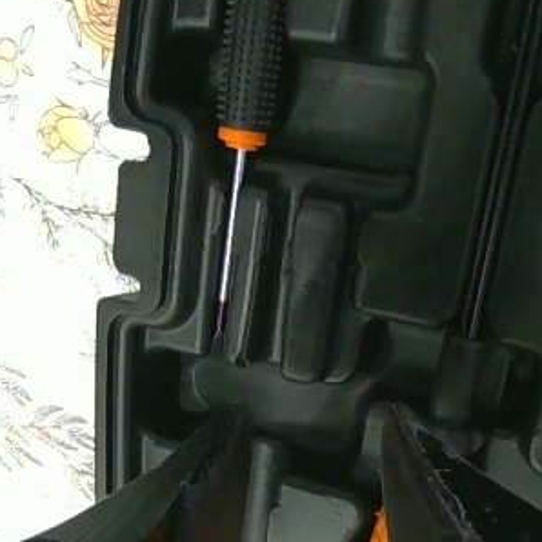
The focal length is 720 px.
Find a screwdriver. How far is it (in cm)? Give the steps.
Location: (251, 31)
Edge pixels: (219, 116), (273, 122)
Size in the image = √((273 − 219)² + (122 − 116)²) = 54 px
Actual size ≈ 1.2 cm
Distance = focal length × actual size ÷ size in the image = 720 × 1.2 ÷ 54 = 16.0 cm
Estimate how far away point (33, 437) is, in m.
0.230
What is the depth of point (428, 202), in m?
0.149
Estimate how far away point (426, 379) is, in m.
0.164
